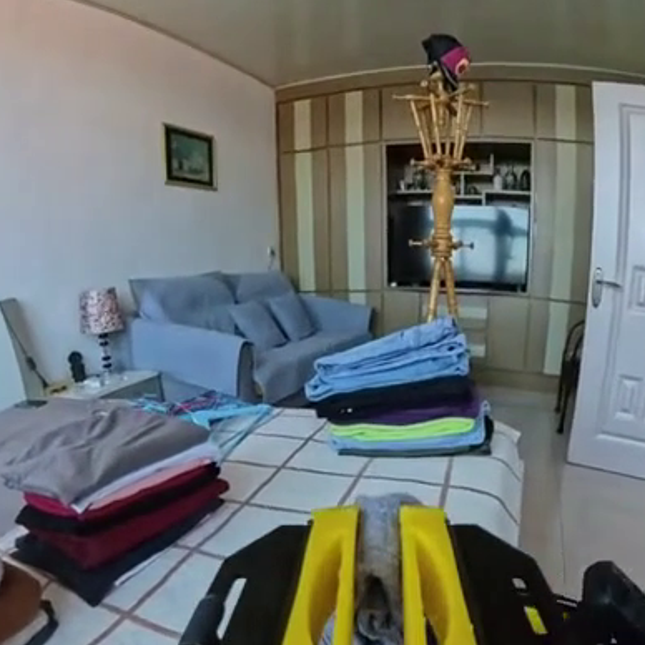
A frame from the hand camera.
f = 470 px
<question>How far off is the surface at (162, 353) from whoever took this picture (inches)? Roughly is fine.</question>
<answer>107 in</answer>
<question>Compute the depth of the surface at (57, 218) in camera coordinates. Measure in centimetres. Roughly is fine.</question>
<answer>260 cm</answer>
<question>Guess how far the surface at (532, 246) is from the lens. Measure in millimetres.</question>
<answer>4070 mm</answer>
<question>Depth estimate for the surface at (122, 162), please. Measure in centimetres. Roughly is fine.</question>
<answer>304 cm</answer>
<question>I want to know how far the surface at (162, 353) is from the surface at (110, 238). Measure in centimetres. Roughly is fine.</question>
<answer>88 cm</answer>
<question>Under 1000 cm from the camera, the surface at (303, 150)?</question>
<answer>Yes</answer>
